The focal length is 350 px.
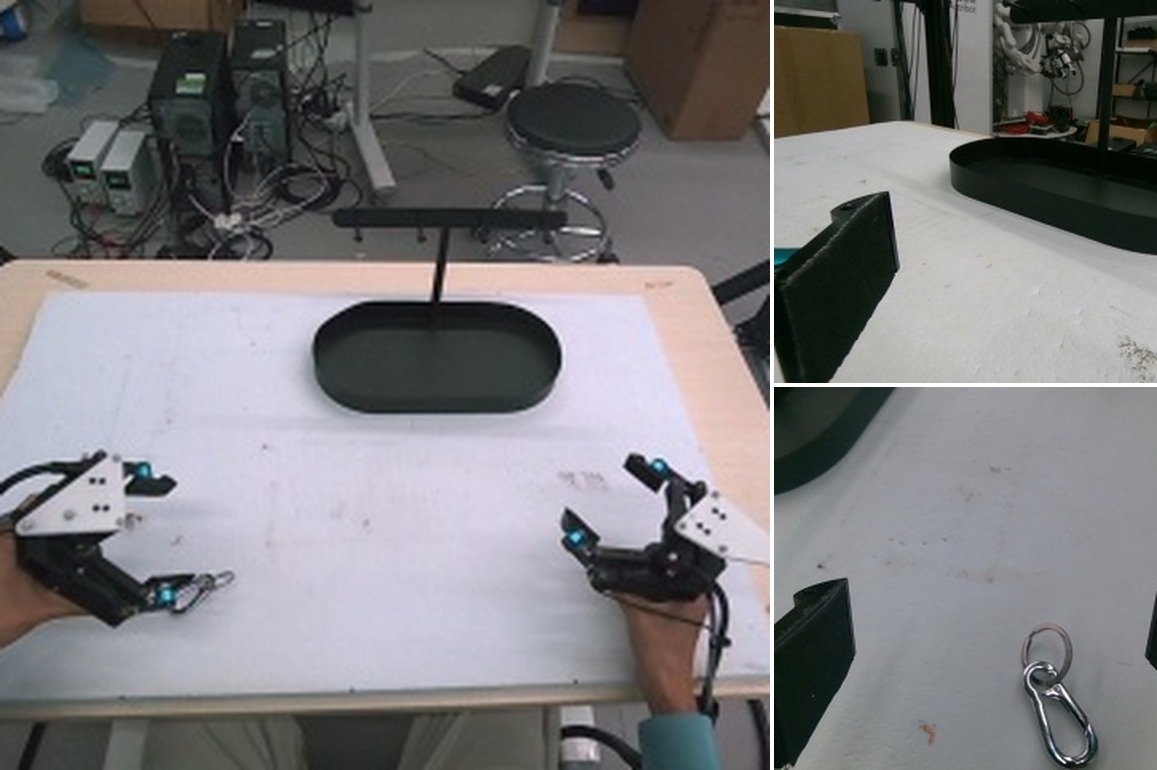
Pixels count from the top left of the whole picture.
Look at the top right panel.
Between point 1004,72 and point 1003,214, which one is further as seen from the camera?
point 1004,72

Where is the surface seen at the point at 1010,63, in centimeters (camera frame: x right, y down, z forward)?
(39.1, -108.6, 290.2)

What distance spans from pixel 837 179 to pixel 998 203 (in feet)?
0.661

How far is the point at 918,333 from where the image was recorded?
18.4 centimetres

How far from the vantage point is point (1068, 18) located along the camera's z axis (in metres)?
0.348

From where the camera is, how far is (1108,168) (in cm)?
38.3

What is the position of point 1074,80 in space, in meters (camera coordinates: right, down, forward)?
(1.095, -1.111, 3.336)

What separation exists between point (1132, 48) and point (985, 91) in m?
1.269

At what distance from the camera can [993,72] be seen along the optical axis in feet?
10.154

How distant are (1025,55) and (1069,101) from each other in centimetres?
86.6

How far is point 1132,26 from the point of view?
2.831 meters

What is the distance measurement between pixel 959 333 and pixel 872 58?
251.9cm

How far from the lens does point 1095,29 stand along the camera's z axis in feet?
10.033

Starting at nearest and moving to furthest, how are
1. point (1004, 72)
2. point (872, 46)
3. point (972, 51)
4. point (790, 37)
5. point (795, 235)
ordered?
1. point (795, 235)
2. point (790, 37)
3. point (872, 46)
4. point (972, 51)
5. point (1004, 72)

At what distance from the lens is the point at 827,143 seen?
1.942 ft

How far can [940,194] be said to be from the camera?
1.194 ft

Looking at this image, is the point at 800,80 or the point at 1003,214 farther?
the point at 800,80

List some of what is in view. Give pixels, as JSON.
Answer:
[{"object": "black oval tray", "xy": [1098, 197]}]
